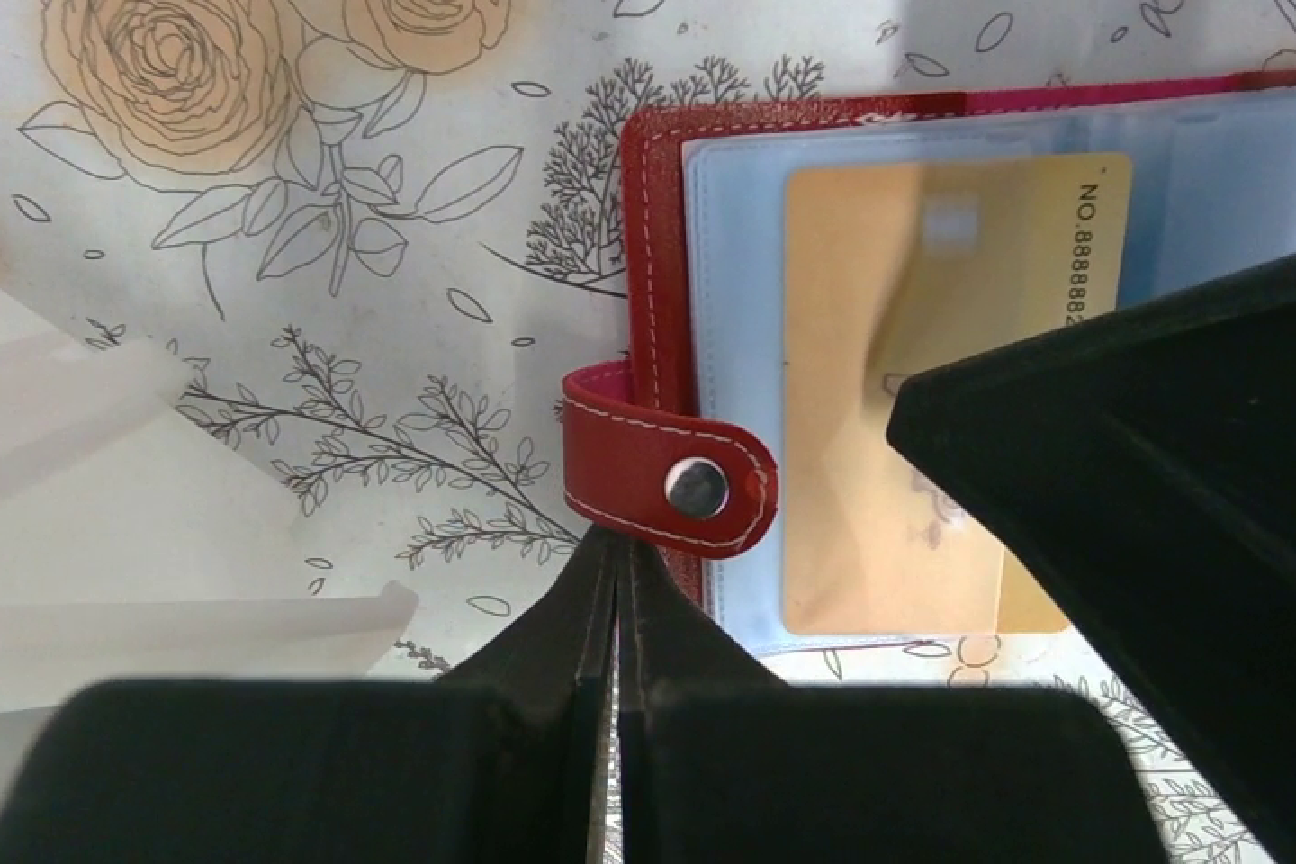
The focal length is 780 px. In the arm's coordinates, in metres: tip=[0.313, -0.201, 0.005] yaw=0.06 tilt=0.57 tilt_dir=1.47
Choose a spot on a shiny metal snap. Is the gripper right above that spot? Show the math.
Shiny metal snap: pixel (693, 477)
Going straight down, the gripper lands at: (619, 533)
Gap right in the image ≈ 0.009 m
Gap up in the image ≈ 0.022 m
Image right, in the arm's axes = (cos(yaw), sin(yaw)) = (cos(0.06), sin(0.06)) = (0.998, 0.060)
Image up, in the arm's axes = (-sin(yaw), cos(yaw)) = (-0.060, 0.998)
Move = gap right * image right + gap up * image up = 0.009 * (0.998, 0.060) + 0.022 * (-0.060, 0.998) = (0.008, 0.022) m
Goal = tip + move = (0.313, -0.201) + (0.008, 0.022) = (0.321, -0.179) m
Distance to move = sqrt(0.008^2 + 0.022^2) = 0.023 m
Lined up (within 0.02 m)? 0.023 >= 0.02, so no
